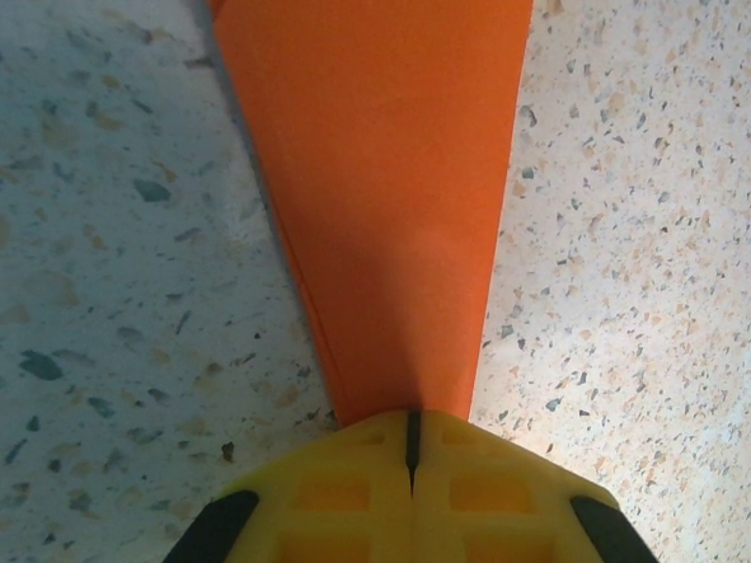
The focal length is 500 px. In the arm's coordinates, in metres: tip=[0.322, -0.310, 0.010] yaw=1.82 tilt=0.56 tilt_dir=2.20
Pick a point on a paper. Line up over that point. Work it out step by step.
Paper: pixel (388, 182)
Going straight down, the gripper lands at: (407, 432)
Error right in the picture ≈ -0.005 m
Error up in the picture ≈ 0.049 m
Picture right, in the arm's axes = (cos(yaw), sin(yaw)) = (cos(1.82), sin(1.82)) = (-0.247, 0.969)
Picture up, in the arm's axes = (-sin(yaw), cos(yaw)) = (-0.969, -0.247)
Move = error right × picture right + error up × picture up = -0.005 × (-0.247, 0.969) + 0.049 × (-0.969, -0.247) = (-0.046, -0.017) m
Target = tip + move = (0.322, -0.310) + (-0.046, -0.017) = (0.276, -0.327) m
Length of the move = √((-0.046)² + (-0.017)²) = 0.049 m
Lined up already (within 0.02 m)? 0.049 ≥ 0.02, so no
